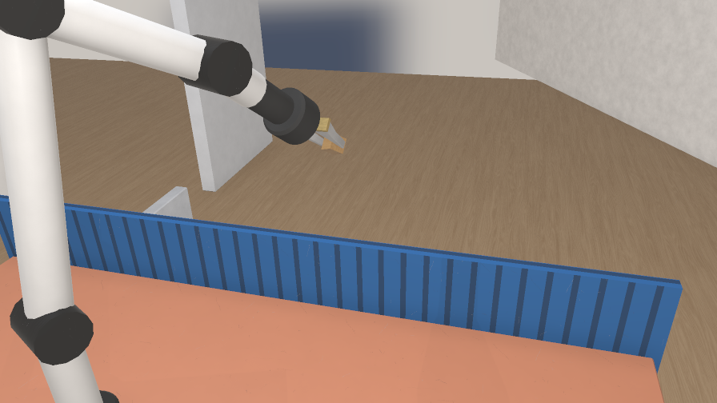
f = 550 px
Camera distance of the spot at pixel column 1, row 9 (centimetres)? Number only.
46.2
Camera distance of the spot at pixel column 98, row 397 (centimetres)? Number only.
66.3
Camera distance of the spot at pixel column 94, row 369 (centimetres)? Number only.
78.7
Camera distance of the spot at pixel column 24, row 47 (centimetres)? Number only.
49.1
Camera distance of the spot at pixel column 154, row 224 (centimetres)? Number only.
92.3
